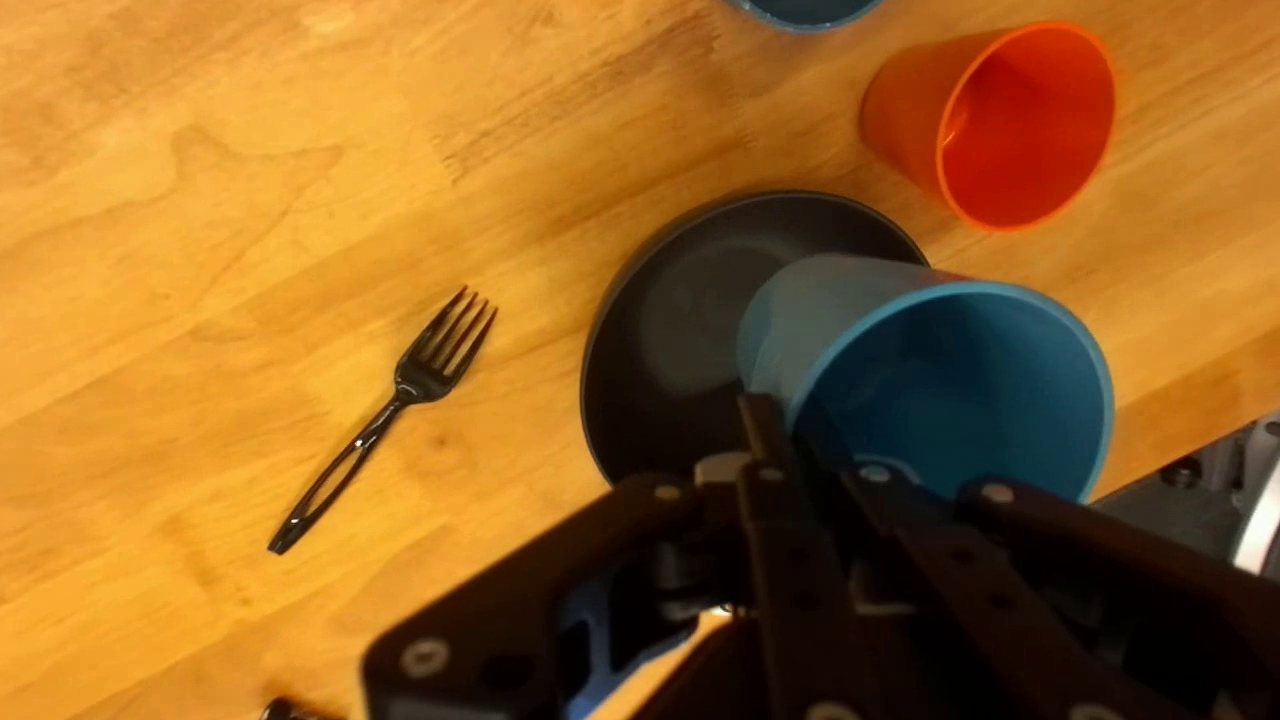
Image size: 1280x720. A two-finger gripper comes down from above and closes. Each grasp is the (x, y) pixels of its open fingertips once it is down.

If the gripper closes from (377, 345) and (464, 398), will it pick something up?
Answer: Yes

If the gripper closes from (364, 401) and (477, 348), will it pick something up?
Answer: No

